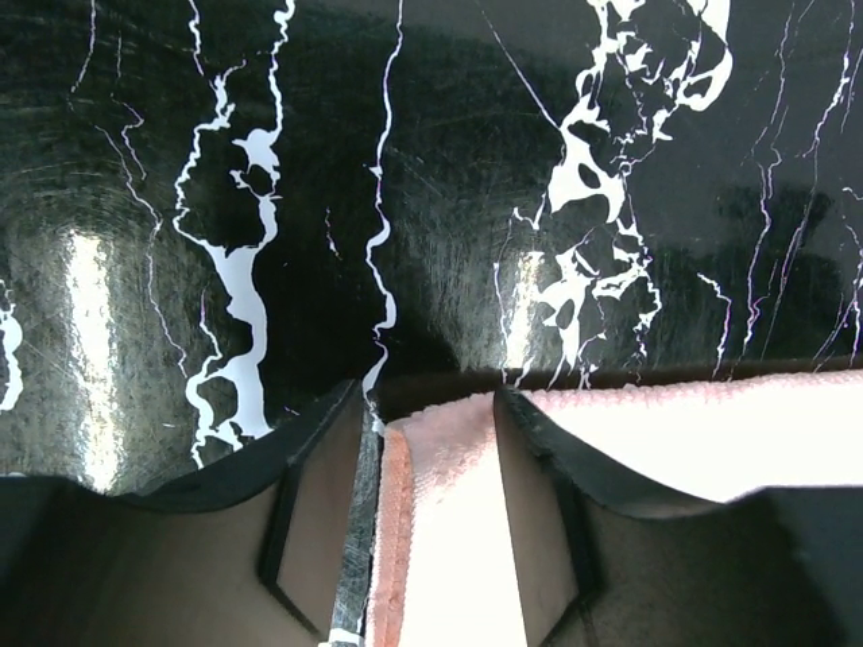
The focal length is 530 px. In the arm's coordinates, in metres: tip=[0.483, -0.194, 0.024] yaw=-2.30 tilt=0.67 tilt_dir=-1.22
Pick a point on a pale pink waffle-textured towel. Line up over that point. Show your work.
Pale pink waffle-textured towel: at (718, 441)
Going straight down, the gripper lands at: (415, 383)
Gap right in the picture ≈ 0.114 m
Gap up in the picture ≈ -0.033 m
Picture right, in the arm's axes = (cos(yaw), sin(yaw)) = (cos(-2.30), sin(-2.30)) = (-0.666, -0.746)
Picture up, in the arm's axes = (-sin(yaw), cos(yaw)) = (0.746, -0.666)
Move = gap right × picture right + gap up × picture up = 0.114 × (-0.666, -0.746) + (-0.033) × (0.746, -0.666) = (-0.101, -0.063) m
New position = tip + move = (0.483, -0.194) + (-0.101, -0.063) = (0.382, -0.257) m
Distance to move = √((-0.101)² + (-0.063)²) = 0.119 m
Lined up before moving (within 0.02 m)? 0.119 ≥ 0.02, so no
